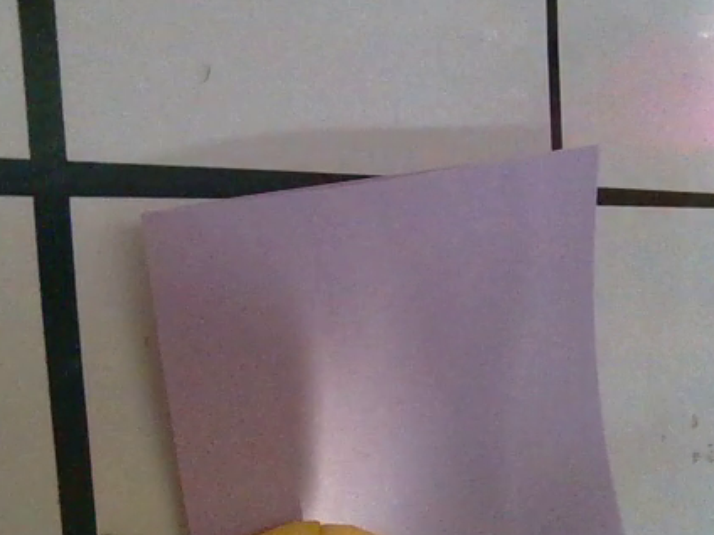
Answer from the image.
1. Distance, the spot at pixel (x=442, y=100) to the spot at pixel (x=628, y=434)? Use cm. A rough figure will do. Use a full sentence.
Between the spot at pixel (x=442, y=100) and the spot at pixel (x=628, y=434), the distance is 9 centimeters.
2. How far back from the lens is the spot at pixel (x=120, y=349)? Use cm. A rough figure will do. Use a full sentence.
The spot at pixel (x=120, y=349) has a depth from the camera of 8 centimeters.
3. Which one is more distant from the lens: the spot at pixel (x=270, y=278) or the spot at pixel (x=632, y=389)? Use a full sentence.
Seen from the camera, of the spot at pixel (x=270, y=278) and the spot at pixel (x=632, y=389) the further one is the spot at pixel (x=632, y=389).
